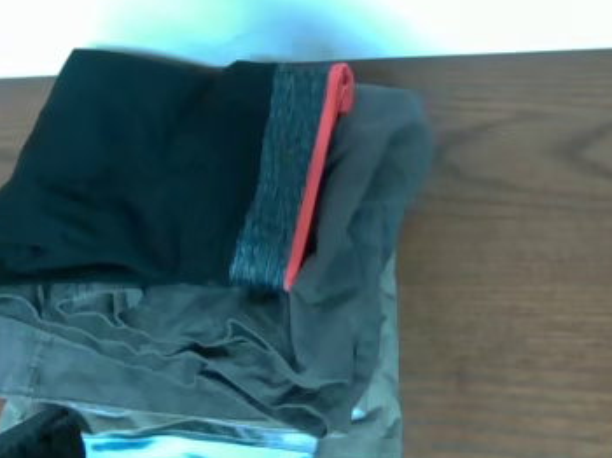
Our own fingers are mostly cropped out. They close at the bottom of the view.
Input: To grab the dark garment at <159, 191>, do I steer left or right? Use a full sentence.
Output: To reach the dark garment at <159, 191>, the hand has to go left.
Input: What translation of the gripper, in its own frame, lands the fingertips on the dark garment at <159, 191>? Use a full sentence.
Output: The TCP reaches the dark garment at <159, 191> after a tool-frame translation of 132 mm left, 71 mm down and 291 mm forward.
